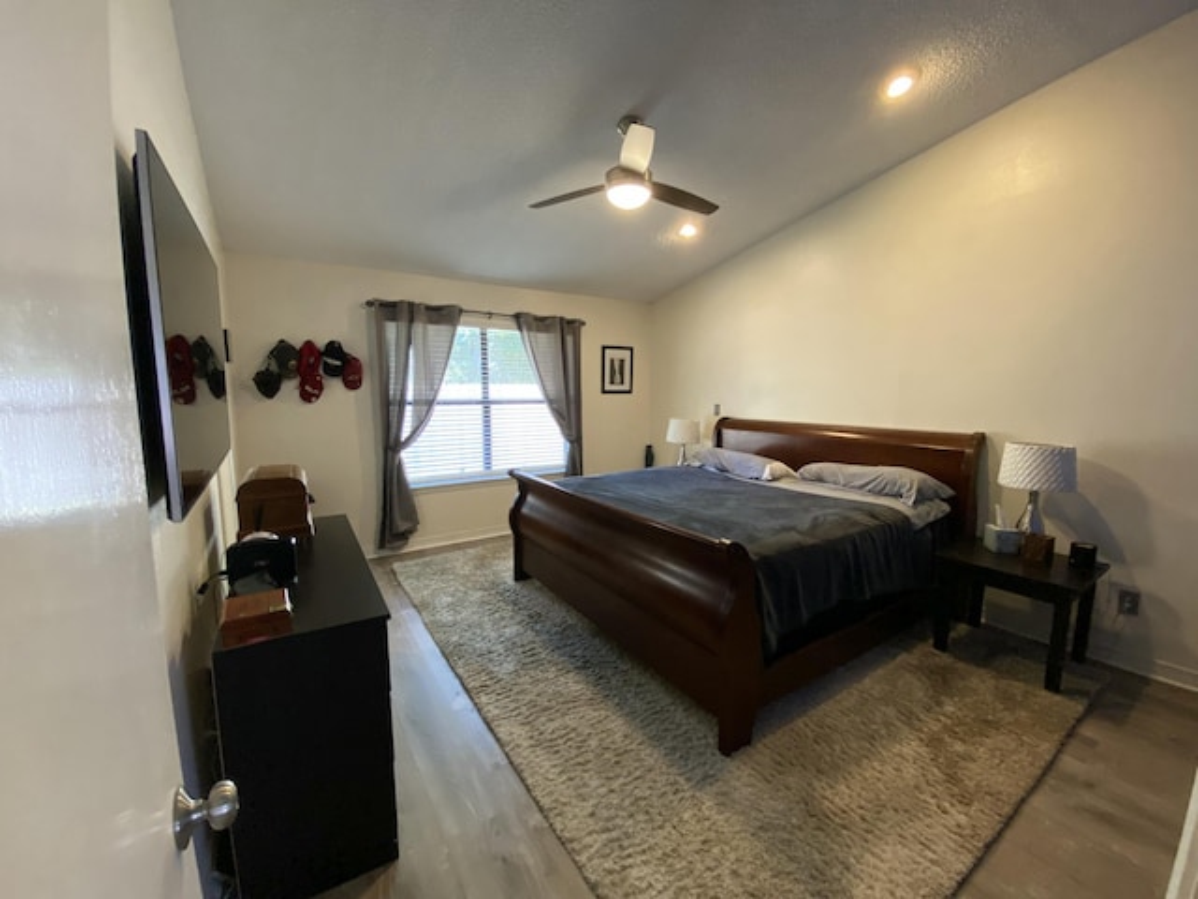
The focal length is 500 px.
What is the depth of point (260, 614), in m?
1.363
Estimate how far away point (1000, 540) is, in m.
2.730
